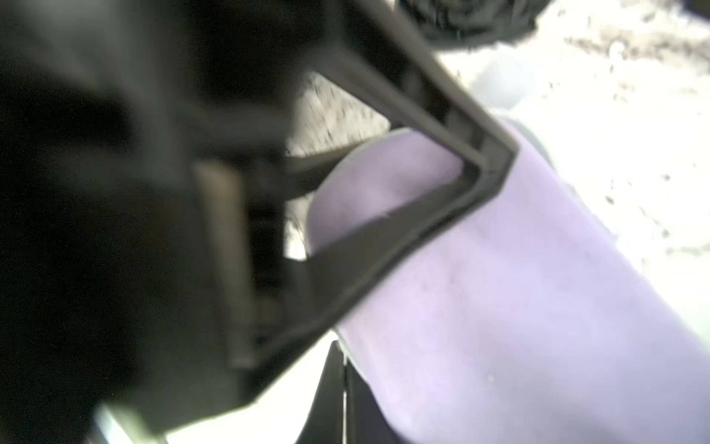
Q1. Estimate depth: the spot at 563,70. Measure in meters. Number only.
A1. 0.133

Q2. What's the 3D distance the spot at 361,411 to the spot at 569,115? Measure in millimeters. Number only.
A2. 158

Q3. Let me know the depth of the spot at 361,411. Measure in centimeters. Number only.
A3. 6.2

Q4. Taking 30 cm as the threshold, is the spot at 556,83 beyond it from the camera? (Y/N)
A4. N

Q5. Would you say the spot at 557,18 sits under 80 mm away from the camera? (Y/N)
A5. N

